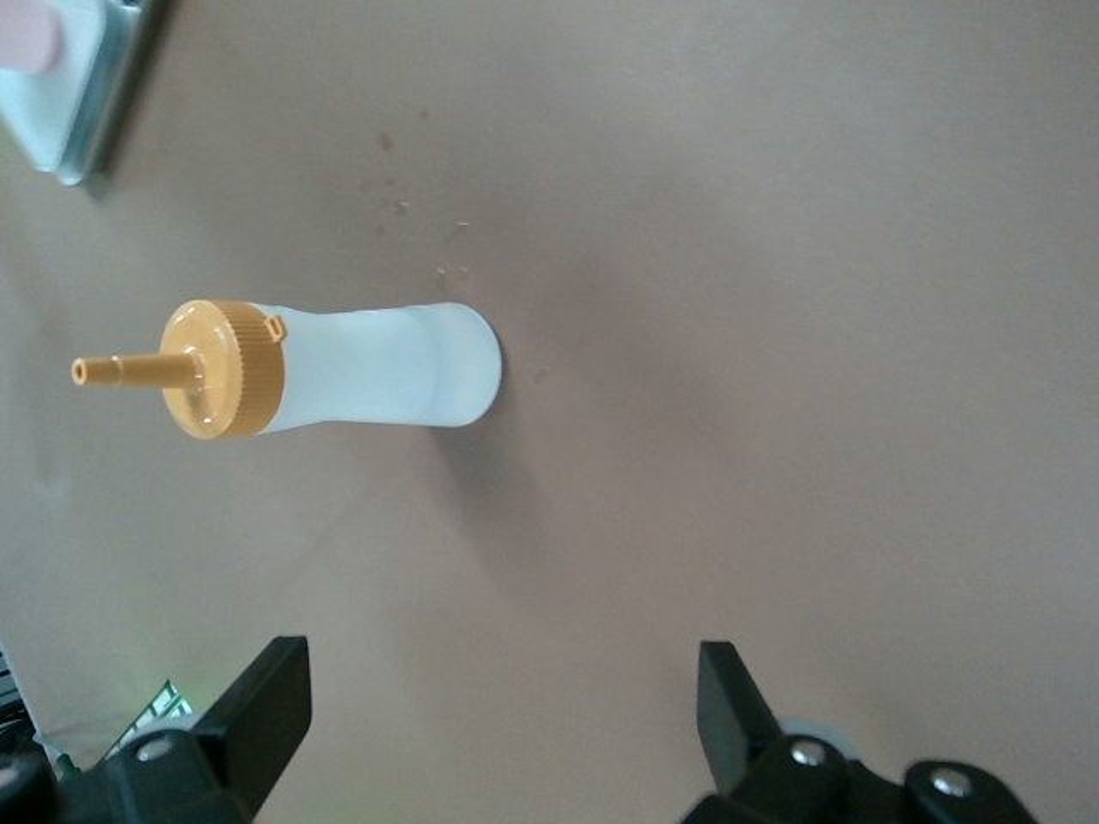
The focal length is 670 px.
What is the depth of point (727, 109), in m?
0.301
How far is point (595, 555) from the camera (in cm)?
35.3
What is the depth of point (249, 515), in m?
0.493
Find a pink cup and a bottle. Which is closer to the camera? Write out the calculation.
Pink cup: pixel (28, 60), depth ~ 49.3 cm
Bottle: pixel (242, 368), depth ~ 23.7 cm
Depths: 23.7 < 49.3
Answer: bottle
